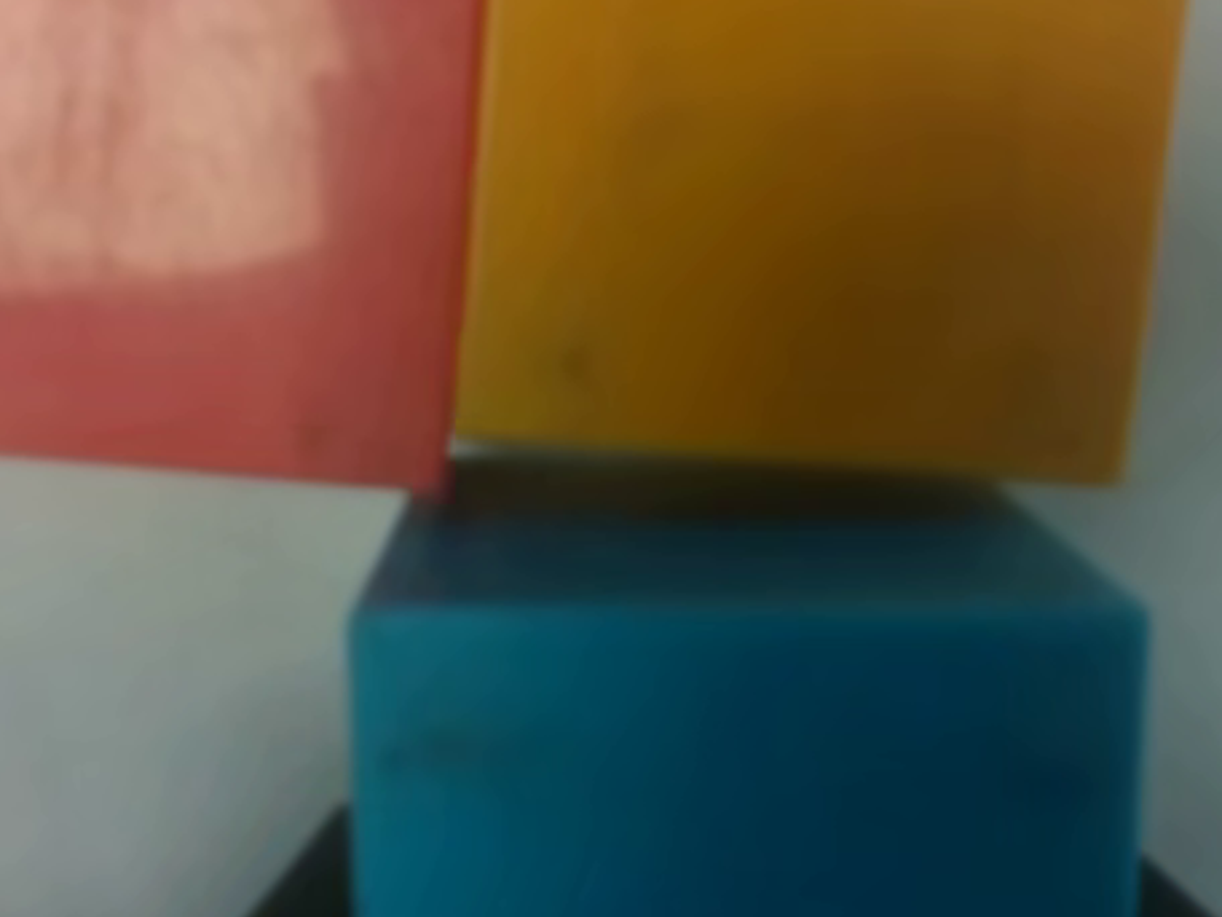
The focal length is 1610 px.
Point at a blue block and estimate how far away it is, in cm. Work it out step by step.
Pixel: (749, 795)
Opposite edges: (355, 785), (1137, 785)
Size in the image = 1137 − 355 = 782 px
Physical size ≈ 4.2 cm
Distance from the camera = focal length × physical size ÷ size in the image = 1610 × 4.2 ÷ 782 = 8.6 cm
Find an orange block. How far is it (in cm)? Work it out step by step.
Pixel: (832, 87)
Opposite edges: (487, 103), (1163, 153)
Size in the image = √((1163 − 487)² + (153 − 103)²) = 678 px
Physical size ≈ 3.9 cm
Distance from the camera = focal length × physical size ÷ size in the image = 1610 × 3.9 ÷ 678 = 9.3 cm
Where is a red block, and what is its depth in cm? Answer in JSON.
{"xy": [124, 84], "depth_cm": 8.9}
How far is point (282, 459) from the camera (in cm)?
9.3
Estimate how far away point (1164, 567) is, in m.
0.141
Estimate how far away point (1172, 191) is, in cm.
13.7
